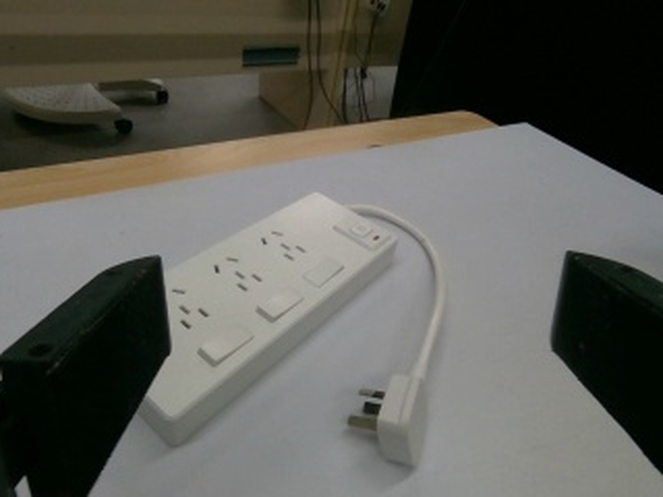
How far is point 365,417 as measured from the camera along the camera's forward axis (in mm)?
241

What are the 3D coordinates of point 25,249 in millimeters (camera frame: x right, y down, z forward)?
(-218, 1, 310)

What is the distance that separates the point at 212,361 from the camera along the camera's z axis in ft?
0.766

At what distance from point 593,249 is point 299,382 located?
32.1 cm

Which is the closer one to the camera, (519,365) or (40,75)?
(519,365)

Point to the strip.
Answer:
(272,301)

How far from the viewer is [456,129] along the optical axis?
0.663m

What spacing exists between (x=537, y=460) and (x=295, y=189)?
0.287m

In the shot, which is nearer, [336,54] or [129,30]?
[129,30]

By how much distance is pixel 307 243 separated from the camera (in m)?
0.327

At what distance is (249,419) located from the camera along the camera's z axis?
241 millimetres

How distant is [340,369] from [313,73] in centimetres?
157.4

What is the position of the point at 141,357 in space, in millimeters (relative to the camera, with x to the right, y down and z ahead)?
(-36, 21, 84)

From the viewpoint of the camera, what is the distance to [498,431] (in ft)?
0.856

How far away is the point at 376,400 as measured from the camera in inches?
10.40

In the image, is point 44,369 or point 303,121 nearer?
point 44,369

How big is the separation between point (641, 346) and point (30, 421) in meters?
0.096

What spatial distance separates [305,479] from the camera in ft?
0.725
